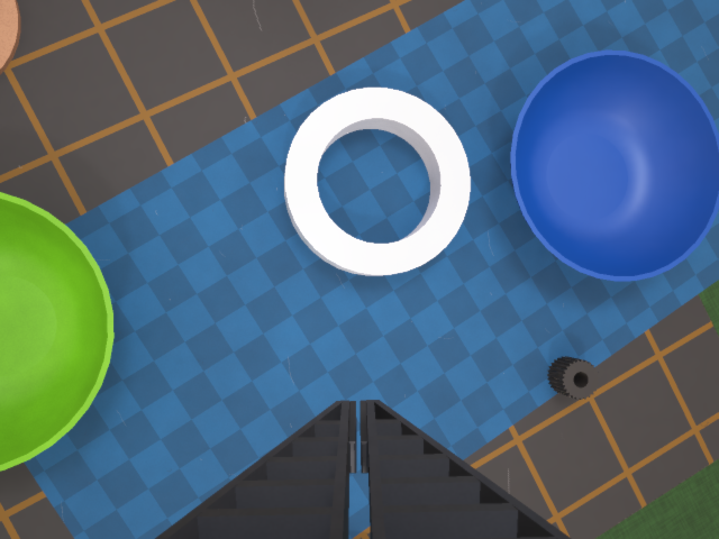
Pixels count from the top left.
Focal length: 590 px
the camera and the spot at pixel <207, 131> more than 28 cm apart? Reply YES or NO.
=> YES
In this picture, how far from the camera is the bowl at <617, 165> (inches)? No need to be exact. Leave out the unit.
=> 16
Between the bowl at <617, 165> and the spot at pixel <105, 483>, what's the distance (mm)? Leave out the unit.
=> 382
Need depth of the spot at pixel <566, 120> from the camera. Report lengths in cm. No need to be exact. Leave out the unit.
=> 39
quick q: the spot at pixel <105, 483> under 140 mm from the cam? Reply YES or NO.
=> NO
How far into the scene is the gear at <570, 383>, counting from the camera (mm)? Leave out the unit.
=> 370
